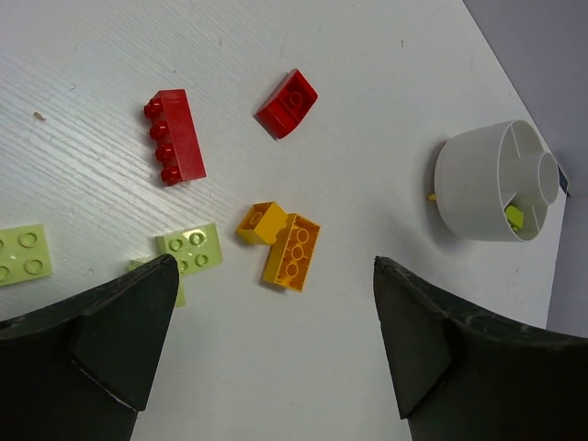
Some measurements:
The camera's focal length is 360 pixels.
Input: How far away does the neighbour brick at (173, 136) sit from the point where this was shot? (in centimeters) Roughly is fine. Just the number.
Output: 25
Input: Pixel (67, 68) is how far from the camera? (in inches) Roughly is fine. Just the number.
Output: 9
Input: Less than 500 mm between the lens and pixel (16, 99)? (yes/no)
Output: yes
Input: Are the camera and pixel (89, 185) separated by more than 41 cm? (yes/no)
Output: no
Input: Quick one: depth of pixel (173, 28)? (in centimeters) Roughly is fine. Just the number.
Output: 28
